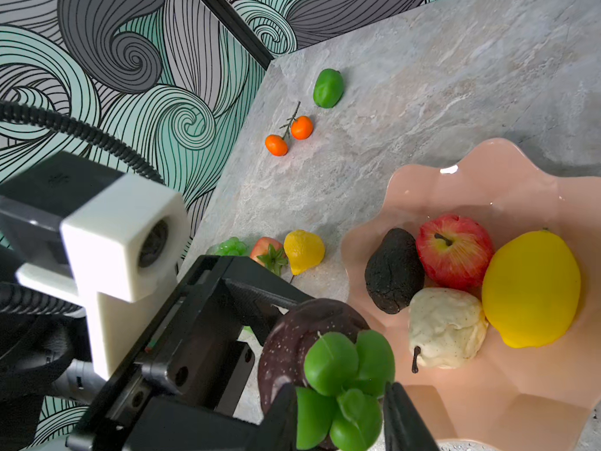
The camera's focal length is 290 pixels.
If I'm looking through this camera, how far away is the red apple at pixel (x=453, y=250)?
Roughly 237mm
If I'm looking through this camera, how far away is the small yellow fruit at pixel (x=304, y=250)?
Roughly 397mm
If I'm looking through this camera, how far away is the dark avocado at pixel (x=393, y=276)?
Roughly 265mm
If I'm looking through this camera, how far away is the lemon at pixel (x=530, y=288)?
Roughly 191mm
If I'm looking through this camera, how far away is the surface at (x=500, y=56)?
Roughly 357mm
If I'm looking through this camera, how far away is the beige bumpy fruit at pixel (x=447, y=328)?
Roughly 218mm
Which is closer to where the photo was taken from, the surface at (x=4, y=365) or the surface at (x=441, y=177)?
The surface at (x=4, y=365)
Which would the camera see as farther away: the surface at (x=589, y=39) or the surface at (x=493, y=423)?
The surface at (x=589, y=39)
